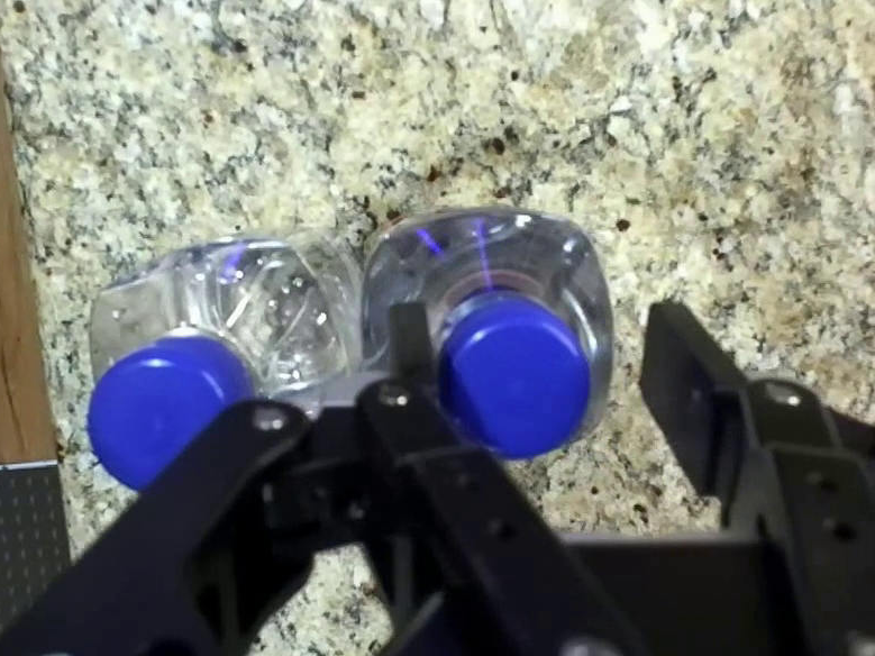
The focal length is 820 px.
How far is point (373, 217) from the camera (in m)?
0.334
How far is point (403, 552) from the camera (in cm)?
10.5
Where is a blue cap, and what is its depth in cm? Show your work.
Position in the image: (171, 407)
Edges: (94, 454), (227, 344)
Apparent size = √((227 - 94)² + (454 - 344)²) = 173 px
Actual size ≈ 3.3 cm
Distance = focal length × actual size / apparent size = 820 × 3.3 / 173 = 15.6 cm
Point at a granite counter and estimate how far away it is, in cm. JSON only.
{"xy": [794, 100], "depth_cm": 32.7}
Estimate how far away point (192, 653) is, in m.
0.081
